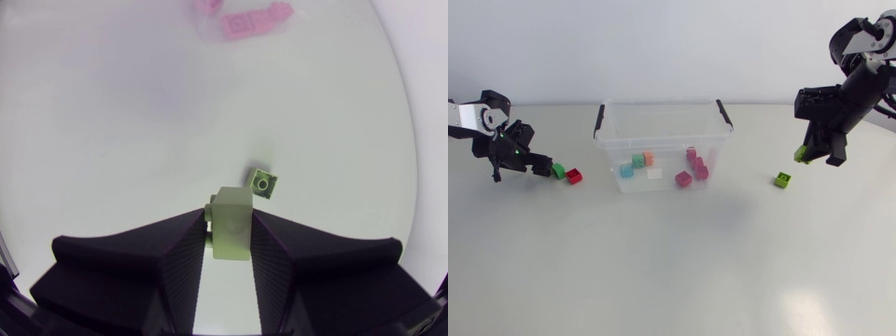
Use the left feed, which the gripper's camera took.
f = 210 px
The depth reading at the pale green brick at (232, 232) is 4 inches.
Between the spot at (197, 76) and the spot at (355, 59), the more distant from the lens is the spot at (355, 59).
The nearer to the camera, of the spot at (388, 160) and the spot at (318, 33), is the spot at (318, 33).
